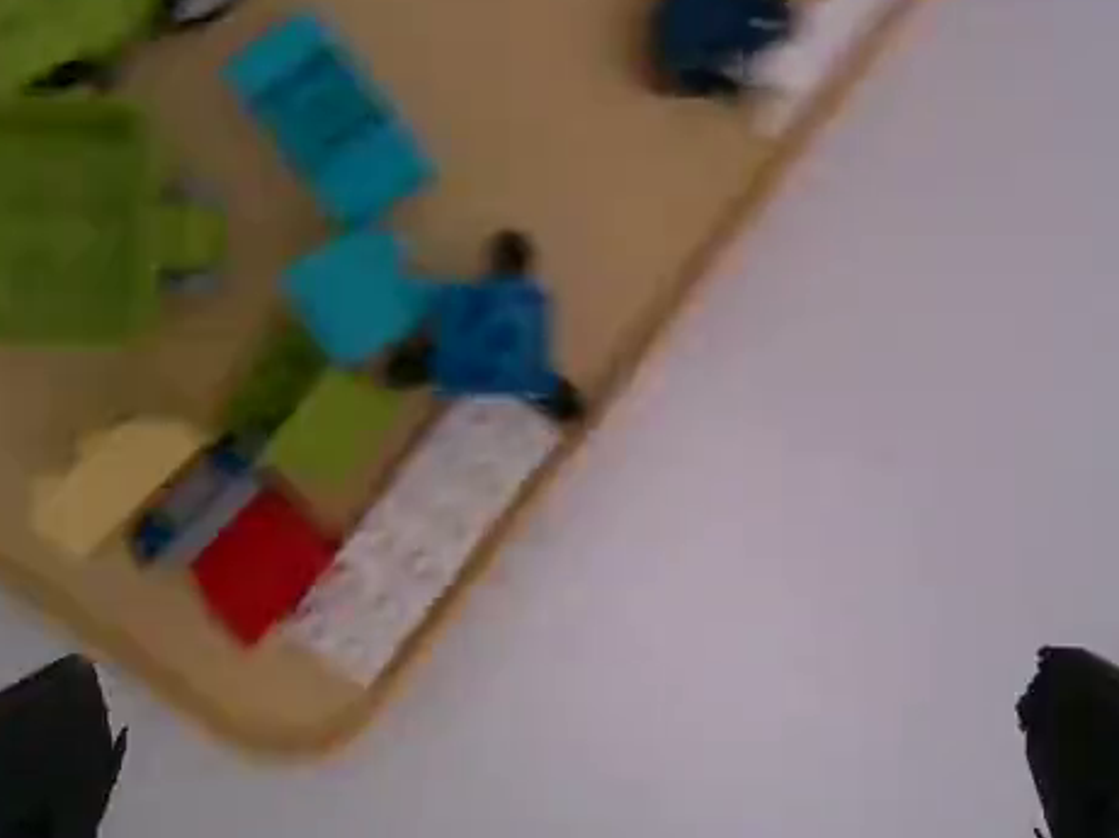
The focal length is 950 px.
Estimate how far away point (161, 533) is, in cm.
27.5
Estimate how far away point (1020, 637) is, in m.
0.317
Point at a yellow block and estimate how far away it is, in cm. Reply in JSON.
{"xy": [120, 479], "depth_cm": 25.7}
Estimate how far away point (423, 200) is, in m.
0.292
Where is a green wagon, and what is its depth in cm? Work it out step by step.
Pixel: (23, 234)
Opposite edges: (52, 95), (52, 346)
Apparent span = 346 − 95 = 251 px
Physical span ≈ 6.5 cm
Distance = focal length × physical span / apparent span = 950 × 6.5 / 251 = 24.6 cm
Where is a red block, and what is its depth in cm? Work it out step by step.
Pixel: (263, 562)
Opposite edges: (214, 615), (309, 515)
Apparent span = √((309 − 214)² + (615 − 515)²) = 138 px
Physical span ≈ 3.8 cm
Distance = focal length × physical span / apparent span = 950 × 3.8 / 138 = 26.2 cm
